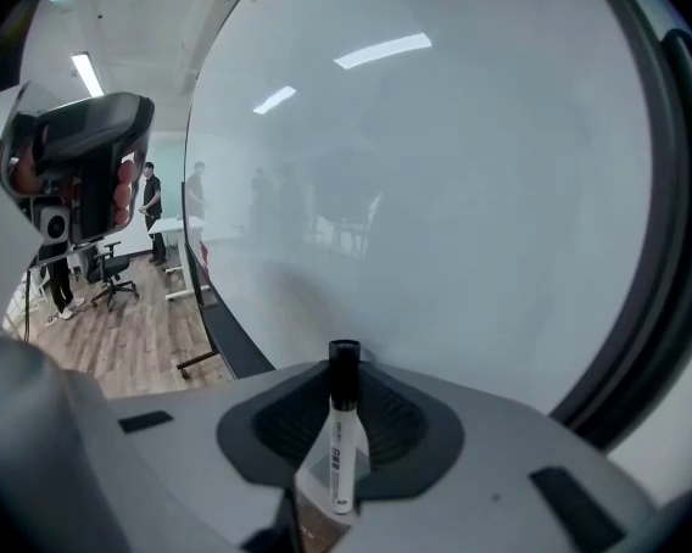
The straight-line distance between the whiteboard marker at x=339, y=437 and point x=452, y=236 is 5.8 in.
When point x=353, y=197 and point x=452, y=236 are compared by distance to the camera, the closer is point x=452, y=236.
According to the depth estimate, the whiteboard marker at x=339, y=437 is 4.3 in from the camera.
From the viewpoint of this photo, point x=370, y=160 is 3.4 in away.
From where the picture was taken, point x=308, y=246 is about 5.2 in away.
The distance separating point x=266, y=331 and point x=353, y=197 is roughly 8.2 in.
